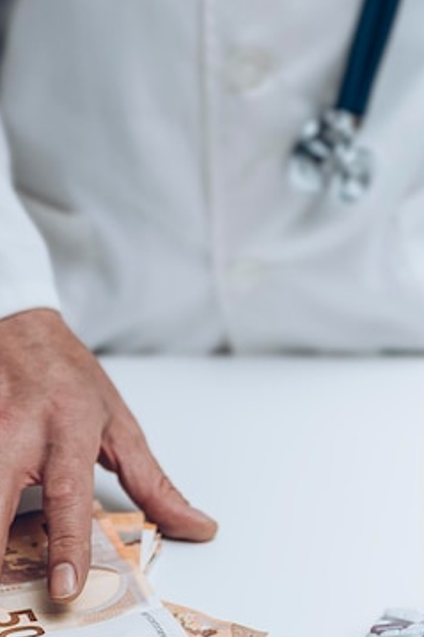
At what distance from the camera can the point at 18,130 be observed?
1.25 metres

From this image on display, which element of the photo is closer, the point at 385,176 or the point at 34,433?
the point at 34,433

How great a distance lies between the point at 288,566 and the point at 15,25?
20.3 inches

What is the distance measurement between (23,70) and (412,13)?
0.32 meters

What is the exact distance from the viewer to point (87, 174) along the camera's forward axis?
4.07 ft

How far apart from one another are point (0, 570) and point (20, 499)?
0.12 meters

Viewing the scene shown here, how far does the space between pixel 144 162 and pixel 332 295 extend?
203 mm

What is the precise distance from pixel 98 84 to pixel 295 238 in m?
0.21

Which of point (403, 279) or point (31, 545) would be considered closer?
point (31, 545)

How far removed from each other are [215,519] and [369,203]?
1.10ft

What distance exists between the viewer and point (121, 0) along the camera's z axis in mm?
1172

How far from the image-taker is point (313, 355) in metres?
1.33

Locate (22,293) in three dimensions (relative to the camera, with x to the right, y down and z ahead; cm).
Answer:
(-14, -2, 112)

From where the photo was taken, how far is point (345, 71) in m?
1.21

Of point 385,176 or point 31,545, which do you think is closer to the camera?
point 31,545

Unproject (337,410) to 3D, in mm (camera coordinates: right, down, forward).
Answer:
(102, 74, 1203)

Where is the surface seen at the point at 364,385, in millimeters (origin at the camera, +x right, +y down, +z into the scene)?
(128, 57, 1251)

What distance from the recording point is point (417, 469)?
110 cm

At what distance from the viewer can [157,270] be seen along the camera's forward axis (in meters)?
1.26

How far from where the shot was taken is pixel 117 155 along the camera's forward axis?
123cm

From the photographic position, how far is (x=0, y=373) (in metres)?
1.07
